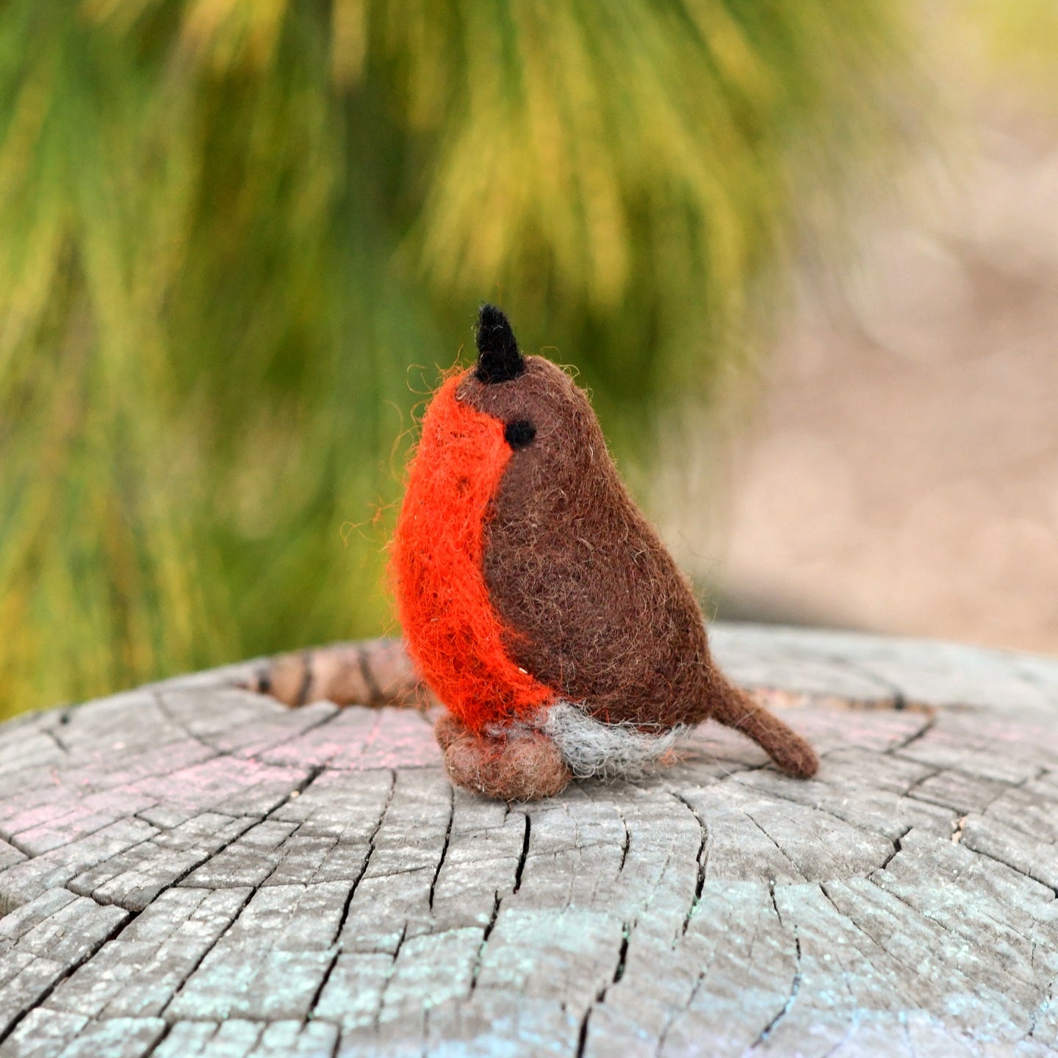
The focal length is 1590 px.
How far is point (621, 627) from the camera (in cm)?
24.1
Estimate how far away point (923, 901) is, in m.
0.219
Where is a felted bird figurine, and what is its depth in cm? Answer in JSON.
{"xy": [548, 593], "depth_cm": 23.8}
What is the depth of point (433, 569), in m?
0.241
